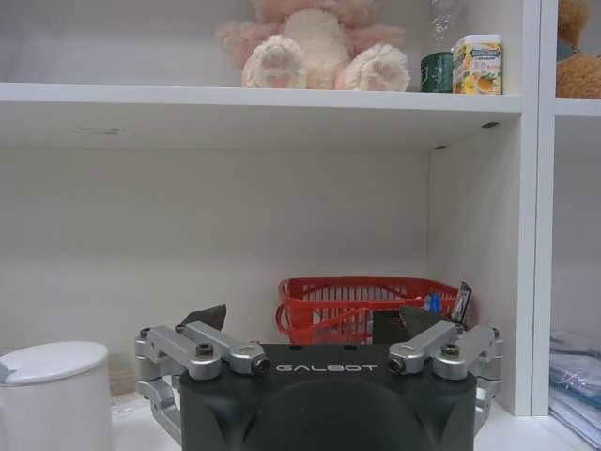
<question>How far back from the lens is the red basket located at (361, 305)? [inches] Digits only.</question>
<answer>17.0</answer>
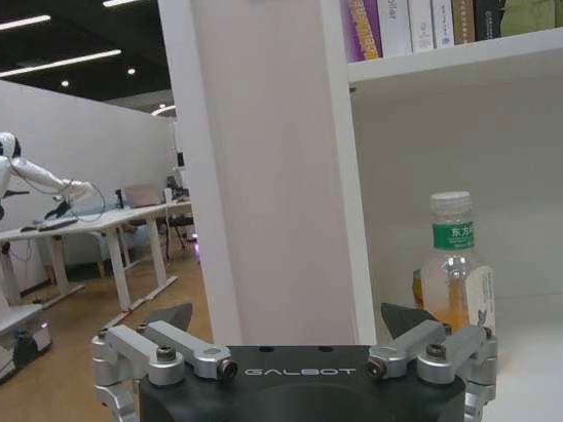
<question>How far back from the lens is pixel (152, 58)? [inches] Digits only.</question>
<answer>260.7</answer>
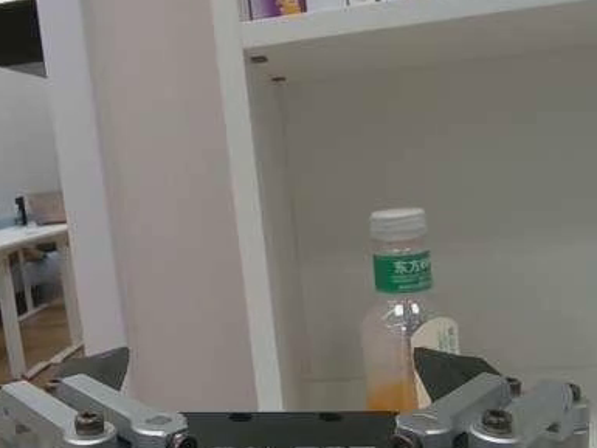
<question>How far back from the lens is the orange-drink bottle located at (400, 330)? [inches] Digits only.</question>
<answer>17.1</answer>
